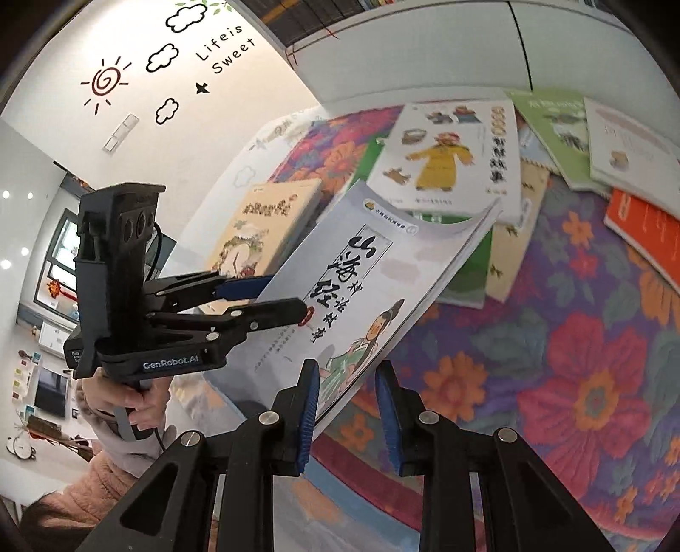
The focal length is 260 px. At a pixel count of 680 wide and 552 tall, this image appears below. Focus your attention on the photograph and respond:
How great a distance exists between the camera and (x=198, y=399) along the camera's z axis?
310 mm

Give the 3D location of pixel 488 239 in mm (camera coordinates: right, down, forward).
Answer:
(119, -50, 186)

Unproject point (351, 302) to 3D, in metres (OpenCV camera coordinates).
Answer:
(0.007, 0.001, 0.191)

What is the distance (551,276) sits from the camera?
15.3 centimetres

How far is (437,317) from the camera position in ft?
0.62

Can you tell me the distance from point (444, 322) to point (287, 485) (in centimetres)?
20.4

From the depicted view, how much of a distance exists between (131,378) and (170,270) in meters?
0.59

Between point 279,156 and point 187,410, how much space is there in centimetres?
51.2

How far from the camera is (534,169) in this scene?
18.3cm

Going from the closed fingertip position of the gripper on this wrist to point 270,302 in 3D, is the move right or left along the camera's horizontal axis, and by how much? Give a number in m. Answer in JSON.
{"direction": "left", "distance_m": 0.047}

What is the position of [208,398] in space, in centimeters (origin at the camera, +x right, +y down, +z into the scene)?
(-17.7, 12.9, 29.8)

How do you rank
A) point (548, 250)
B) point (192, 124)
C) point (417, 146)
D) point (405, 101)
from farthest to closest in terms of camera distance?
point (192, 124), point (405, 101), point (417, 146), point (548, 250)

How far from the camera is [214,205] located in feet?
1.89

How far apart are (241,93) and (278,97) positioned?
0.28 meters

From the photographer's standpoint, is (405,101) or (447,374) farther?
(405,101)

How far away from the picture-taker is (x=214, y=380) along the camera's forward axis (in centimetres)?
19.5

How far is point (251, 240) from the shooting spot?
0.34m

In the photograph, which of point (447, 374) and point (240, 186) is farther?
point (240, 186)

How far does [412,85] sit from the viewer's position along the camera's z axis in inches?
14.38

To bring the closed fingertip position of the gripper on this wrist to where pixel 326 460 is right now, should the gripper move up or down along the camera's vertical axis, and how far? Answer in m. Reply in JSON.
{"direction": "down", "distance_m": 0.098}

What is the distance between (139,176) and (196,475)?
1.63 meters

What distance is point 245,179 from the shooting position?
1.730 feet

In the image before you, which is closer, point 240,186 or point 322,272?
point 322,272

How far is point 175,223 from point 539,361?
1700 mm

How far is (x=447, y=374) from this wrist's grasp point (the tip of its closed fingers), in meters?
0.09

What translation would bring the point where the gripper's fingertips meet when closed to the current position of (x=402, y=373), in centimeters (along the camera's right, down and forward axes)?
(4.4, 1.8, 5.9)

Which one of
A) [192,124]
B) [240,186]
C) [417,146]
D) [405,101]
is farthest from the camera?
[192,124]
